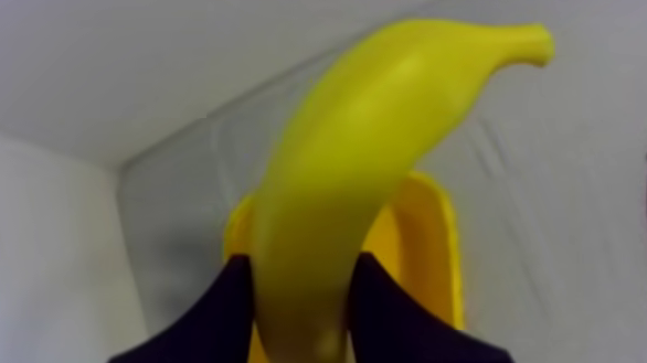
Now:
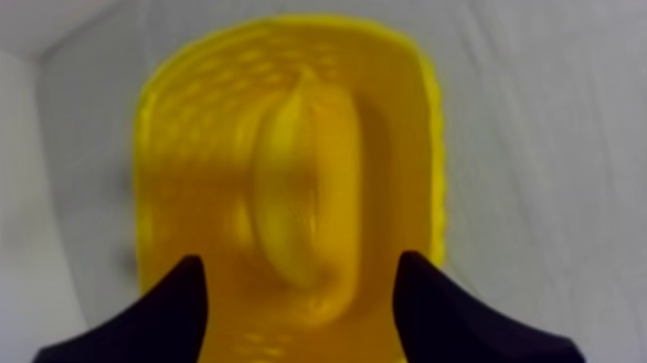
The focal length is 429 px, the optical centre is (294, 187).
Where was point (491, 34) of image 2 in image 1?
[503, 148]
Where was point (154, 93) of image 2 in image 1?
[242, 222]
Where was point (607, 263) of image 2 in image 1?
[608, 325]
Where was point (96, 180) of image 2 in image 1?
[181, 278]
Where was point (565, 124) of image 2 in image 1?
[566, 215]
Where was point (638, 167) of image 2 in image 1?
[632, 242]
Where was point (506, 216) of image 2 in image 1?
[519, 297]
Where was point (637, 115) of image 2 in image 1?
[629, 198]
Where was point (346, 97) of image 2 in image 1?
[388, 213]
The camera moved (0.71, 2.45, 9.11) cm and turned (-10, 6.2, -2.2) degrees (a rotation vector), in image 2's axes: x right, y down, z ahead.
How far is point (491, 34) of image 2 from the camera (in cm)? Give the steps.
Match in image 1: (503, 148)
Lens distortion: too large to triangulate
Estimated depth ≈ 30.6 cm
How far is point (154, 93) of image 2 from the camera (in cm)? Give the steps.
Match in image 1: (242, 222)
Lens distortion: too large to triangulate
Estimated depth ≈ 24.8 cm
